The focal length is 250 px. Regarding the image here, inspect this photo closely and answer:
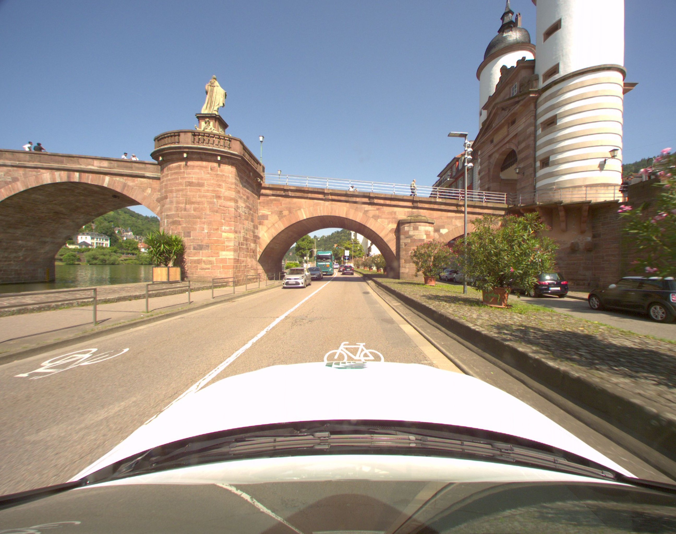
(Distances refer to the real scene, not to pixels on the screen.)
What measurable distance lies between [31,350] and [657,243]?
29.7ft

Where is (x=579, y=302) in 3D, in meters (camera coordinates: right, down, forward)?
(11.42, 1.78, 12.21)

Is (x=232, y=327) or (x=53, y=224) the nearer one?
(x=232, y=327)

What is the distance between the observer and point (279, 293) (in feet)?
48.2

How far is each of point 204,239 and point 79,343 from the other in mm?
11735

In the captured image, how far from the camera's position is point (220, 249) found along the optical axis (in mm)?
16077

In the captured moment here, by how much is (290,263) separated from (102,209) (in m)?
37.5

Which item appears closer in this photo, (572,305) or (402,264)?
(572,305)

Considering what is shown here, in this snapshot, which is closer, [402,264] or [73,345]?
[73,345]

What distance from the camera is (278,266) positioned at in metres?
27.3

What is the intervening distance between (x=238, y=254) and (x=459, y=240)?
14.7 meters

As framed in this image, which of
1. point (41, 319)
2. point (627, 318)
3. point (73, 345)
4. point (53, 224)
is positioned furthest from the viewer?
point (53, 224)

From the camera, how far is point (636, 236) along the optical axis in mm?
2792

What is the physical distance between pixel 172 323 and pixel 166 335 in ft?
4.34

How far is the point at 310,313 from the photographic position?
26.9ft

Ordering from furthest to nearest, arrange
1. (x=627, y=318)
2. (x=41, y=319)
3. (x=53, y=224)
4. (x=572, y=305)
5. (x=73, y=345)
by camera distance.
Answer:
1. (x=53, y=224)
2. (x=572, y=305)
3. (x=627, y=318)
4. (x=41, y=319)
5. (x=73, y=345)

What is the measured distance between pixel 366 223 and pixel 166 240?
542 inches

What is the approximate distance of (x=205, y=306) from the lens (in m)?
9.88

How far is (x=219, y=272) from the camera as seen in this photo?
16.4 meters

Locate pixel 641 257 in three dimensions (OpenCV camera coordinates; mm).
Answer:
(3355, -87, 2841)

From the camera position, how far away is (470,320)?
198 inches

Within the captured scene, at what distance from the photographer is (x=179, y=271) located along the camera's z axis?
15241mm

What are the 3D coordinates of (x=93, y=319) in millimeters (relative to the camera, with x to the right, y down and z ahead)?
(-6595, 1416, 6686)
